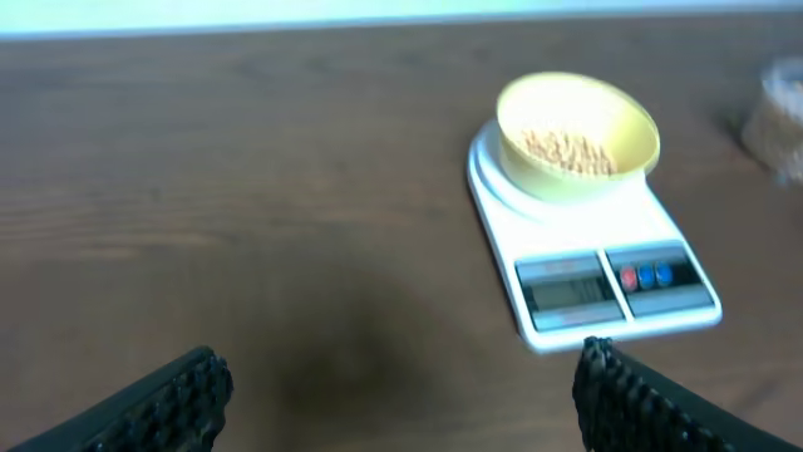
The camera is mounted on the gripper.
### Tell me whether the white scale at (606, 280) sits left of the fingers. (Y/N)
N.

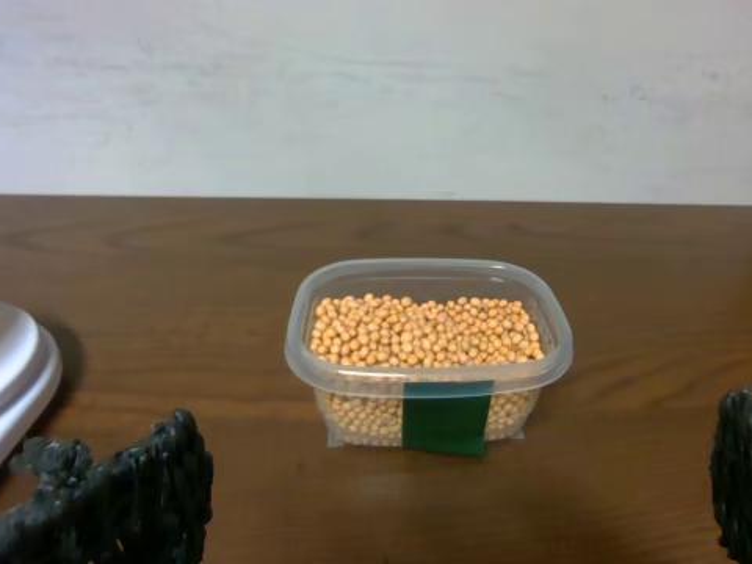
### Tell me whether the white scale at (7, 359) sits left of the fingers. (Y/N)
Y.

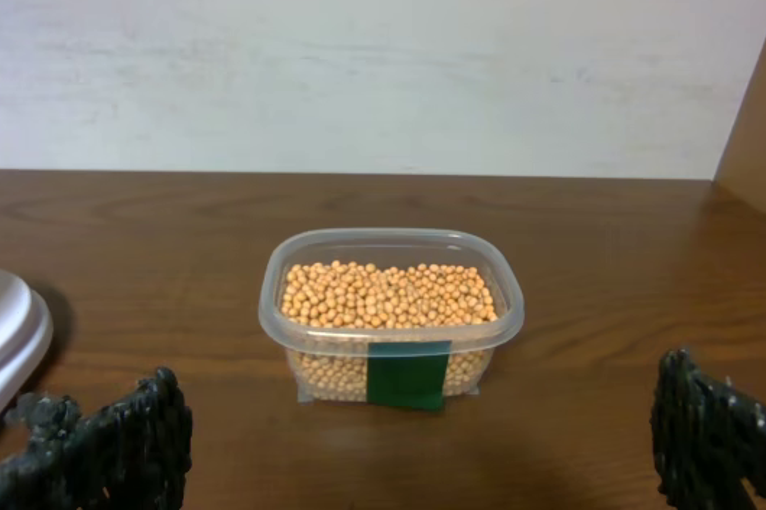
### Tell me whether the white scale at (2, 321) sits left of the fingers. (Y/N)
Y.

